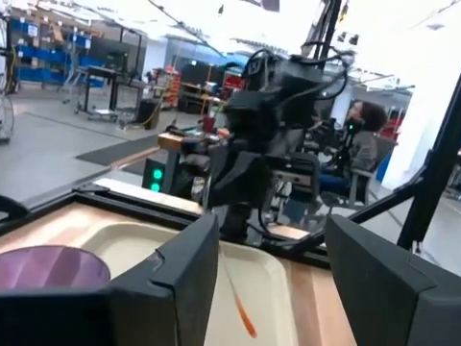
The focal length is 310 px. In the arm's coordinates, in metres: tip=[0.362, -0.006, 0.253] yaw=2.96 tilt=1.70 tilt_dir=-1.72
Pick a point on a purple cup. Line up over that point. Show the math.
Purple cup: pixel (43, 265)
Going straight down, the gripper lands: below the picture
Error right in the picture ≈ -0.155 m
Error up in the picture ≈ 0.122 m
Picture right, in the arm's axes = (cos(yaw), sin(yaw)) = (cos(2.96), sin(2.96)) = (-0.984, 0.181)
Picture up, in the arm's axes = (-sin(yaw), cos(yaw)) = (-0.181, -0.984)
Move = error right × picture right + error up × picture up = -0.155 × (-0.984, 0.181) + 0.122 × (-0.181, -0.984) = (0.130, -0.148) m
Goal = tip + move = (0.362, -0.006) + (0.130, -0.148) = (0.492, -0.154) m
Length of the move = √(0.130² + (-0.148)²) = 0.197 m
Lined up before moving (within 0.02 m)? 0.197 ≥ 0.02, so no
